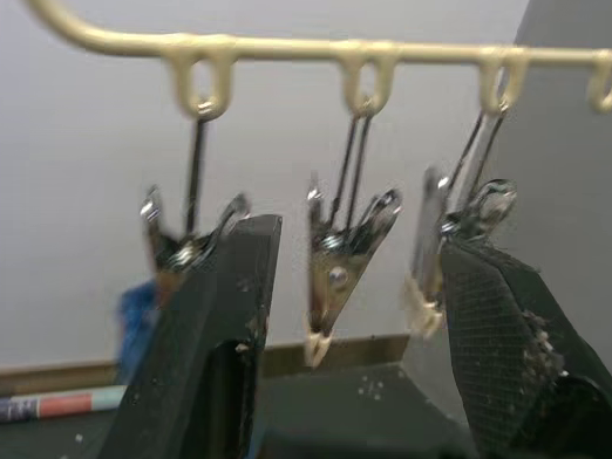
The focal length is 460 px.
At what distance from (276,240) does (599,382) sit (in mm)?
57

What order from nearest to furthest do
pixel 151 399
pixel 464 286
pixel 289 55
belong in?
pixel 151 399
pixel 464 286
pixel 289 55

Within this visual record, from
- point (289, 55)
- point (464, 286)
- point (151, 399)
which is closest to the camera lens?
point (151, 399)

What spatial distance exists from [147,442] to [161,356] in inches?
0.49

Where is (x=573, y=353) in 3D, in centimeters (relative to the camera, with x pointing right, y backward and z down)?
(3.8, -6.4, 1.7)

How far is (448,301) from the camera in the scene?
9.6 centimetres

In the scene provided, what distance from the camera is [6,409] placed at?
0.851 meters

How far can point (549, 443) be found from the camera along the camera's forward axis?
0.214 ft

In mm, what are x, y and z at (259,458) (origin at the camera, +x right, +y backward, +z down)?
(-5, -49, 24)

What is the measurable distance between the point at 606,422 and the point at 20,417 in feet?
3.365

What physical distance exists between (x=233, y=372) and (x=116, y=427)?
0.054 ft

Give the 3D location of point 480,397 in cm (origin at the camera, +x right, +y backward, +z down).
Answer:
(3.0, -7.8, 2.9)

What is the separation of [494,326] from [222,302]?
4.4 cm

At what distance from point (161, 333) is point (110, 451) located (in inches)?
0.71

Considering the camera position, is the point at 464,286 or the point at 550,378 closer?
the point at 550,378

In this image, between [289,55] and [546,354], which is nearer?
[546,354]

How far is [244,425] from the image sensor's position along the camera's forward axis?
7.0 centimetres

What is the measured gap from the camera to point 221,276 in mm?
75

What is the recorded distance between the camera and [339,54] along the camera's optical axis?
0.510ft

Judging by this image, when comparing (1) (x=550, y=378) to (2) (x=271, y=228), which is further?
(2) (x=271, y=228)

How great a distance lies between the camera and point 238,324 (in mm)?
68

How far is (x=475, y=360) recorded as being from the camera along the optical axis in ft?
0.266

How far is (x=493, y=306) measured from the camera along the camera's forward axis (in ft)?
0.255
